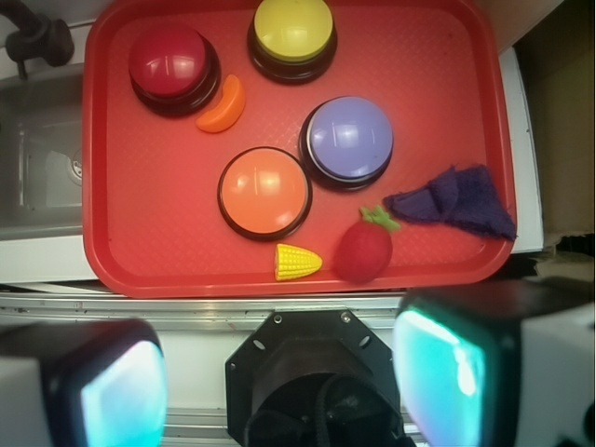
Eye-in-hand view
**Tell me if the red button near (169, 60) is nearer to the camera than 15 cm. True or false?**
False

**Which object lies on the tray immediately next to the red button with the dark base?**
A small orange curved piece lies next to the red button.

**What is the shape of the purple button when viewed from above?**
The purple button is round.

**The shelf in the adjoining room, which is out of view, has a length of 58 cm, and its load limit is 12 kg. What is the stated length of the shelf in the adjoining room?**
58 cm

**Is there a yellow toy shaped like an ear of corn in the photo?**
Yes, there is.

